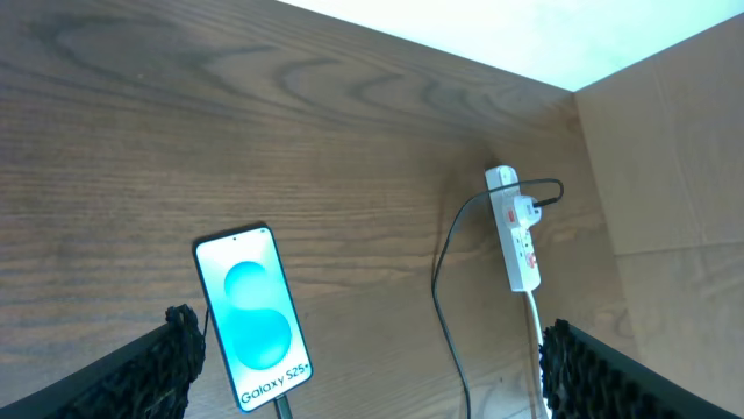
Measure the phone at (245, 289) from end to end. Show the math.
True size ≈ 16.0 cm
Opposite edges: (228, 231), (277, 396)
Apparent size = sqrt((277 - 228)^2 + (396 - 231)^2) = 172 px
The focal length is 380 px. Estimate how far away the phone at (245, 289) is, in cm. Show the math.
Distance from the camera = focal length * true size / apparent size = 380 * 16.0 / 172 = 35.3 cm
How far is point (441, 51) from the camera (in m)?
0.63
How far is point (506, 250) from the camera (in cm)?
61.0
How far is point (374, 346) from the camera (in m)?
0.43
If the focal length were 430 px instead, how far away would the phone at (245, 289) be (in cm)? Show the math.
Distance from the camera = focal length * true size / apparent size = 430 * 16.0 / 172 = 40.0 cm
